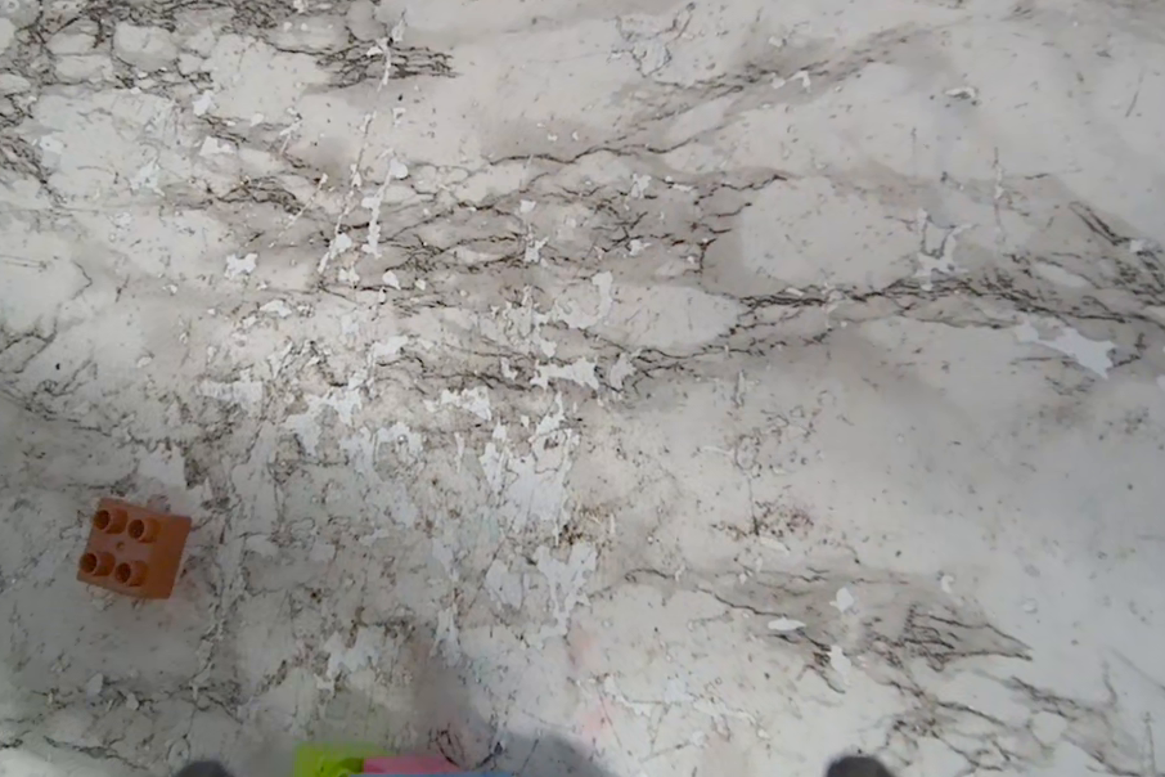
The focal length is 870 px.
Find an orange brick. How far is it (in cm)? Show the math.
Location: (131, 549)
Edges: (88, 536), (181, 563)
Size in pixels = √((181 - 88)² + (563 - 536)²) = 97 px
True size ≈ 3.8 cm
Distance from the camera = focal length · true size / size in pixels = 870 · 3.8 / 97 = 34.1 cm
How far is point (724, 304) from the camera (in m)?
0.343
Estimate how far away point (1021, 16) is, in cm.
35.0
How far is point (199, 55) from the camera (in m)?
0.426
